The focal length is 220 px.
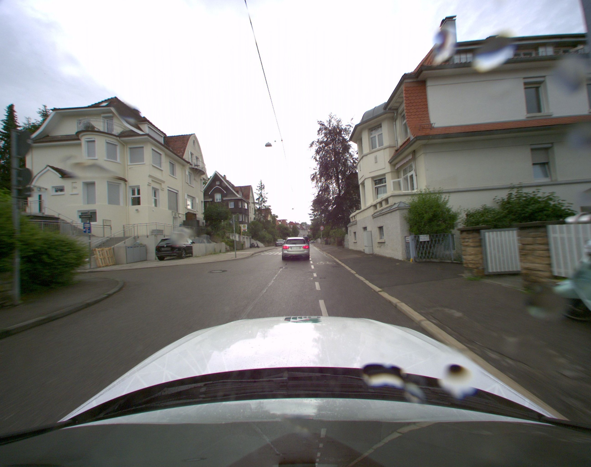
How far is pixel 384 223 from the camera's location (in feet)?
37.4

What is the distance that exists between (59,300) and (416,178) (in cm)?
1392

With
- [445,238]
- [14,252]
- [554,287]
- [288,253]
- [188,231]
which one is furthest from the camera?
[188,231]

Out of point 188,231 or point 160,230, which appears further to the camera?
point 188,231

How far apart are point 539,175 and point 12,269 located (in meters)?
19.0

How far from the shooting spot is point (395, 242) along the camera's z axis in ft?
33.6

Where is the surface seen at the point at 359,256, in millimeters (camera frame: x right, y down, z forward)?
(3493, 1368, 12819)

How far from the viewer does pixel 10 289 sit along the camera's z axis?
4.72m

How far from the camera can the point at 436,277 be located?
20.1ft

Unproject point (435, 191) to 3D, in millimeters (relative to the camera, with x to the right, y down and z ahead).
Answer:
(6372, -1880, 10396)

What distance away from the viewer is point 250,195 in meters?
60.6

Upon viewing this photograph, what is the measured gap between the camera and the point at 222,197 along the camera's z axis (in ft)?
165

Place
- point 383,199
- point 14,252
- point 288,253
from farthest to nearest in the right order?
point 288,253 > point 383,199 > point 14,252

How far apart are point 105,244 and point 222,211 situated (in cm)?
1268

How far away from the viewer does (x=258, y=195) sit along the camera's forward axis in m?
56.7

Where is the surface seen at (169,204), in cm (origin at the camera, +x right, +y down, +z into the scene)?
(-1384, -290, 2352)

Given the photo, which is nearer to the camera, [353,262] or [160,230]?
[353,262]

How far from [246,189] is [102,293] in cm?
5603

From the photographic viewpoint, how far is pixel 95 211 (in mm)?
18266

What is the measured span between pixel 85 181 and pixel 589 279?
26.7m

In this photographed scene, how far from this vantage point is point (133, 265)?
45.5ft

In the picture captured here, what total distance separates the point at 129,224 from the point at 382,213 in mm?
18843

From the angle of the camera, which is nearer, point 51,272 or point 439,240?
point 51,272
